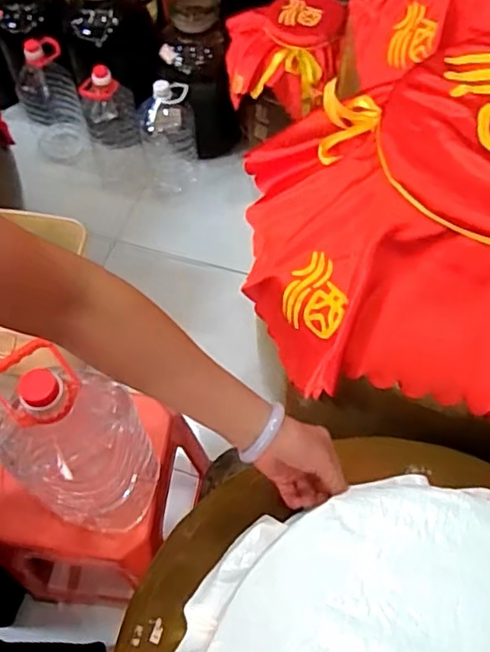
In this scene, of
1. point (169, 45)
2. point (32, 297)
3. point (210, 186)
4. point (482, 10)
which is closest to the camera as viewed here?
point (32, 297)

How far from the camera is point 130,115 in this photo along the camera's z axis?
159.1 cm

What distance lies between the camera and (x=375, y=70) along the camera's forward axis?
3.733 feet

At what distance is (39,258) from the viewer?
0.41 m

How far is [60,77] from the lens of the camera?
5.557 ft

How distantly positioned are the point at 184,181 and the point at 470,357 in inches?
48.83

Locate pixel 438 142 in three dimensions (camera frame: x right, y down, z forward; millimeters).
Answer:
(213, -201, 677)

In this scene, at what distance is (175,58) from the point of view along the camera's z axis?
156.2 cm

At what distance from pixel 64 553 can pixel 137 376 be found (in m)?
0.51

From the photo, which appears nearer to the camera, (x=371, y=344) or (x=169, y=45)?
(x=371, y=344)

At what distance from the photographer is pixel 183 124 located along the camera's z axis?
1563 millimetres

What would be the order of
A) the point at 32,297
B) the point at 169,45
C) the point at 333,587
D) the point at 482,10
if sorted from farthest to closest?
the point at 169,45, the point at 482,10, the point at 333,587, the point at 32,297

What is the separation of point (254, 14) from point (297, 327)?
1.05 meters

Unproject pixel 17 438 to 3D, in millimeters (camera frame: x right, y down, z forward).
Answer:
(-279, 138, 698)

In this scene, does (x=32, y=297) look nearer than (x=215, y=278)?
Yes

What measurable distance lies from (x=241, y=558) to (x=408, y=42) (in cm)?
89.6

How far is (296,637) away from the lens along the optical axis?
447 millimetres

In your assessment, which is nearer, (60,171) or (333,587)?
(333,587)

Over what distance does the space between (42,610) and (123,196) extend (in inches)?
44.09

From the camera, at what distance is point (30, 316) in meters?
0.41

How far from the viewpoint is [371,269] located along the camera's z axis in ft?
2.25

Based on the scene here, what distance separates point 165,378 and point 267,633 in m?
0.22

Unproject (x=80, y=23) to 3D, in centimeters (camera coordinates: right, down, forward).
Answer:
(-43.5, -79.1, 159.3)
